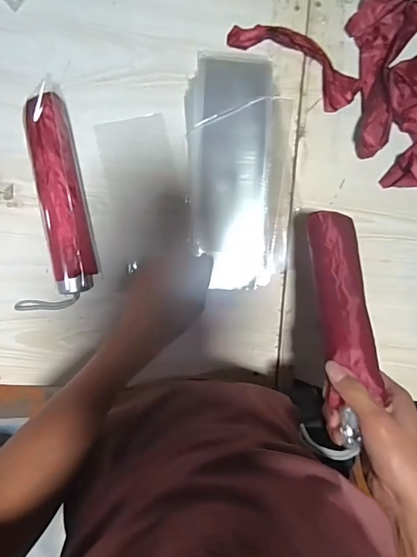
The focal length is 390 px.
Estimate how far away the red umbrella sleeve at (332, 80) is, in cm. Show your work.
Edges: (235, 25), (350, 103)
Actual size ~ 18.5 cm
Size in pixels = sqrt((350 - 235)**2 + (103 - 25)**2) = 139 px
Distance = focal length * actual size / size in pixels = 390 * 18.5 / 139 = 51.9 cm
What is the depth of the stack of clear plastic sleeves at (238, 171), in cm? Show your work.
Edges: (238, 55), (238, 288)
Actual size ~ 31.5 cm
Size in pixels = 288 - 55 = 233 px
Distance = focal length * actual size / size in pixels = 390 * 31.5 / 233 = 52.7 cm
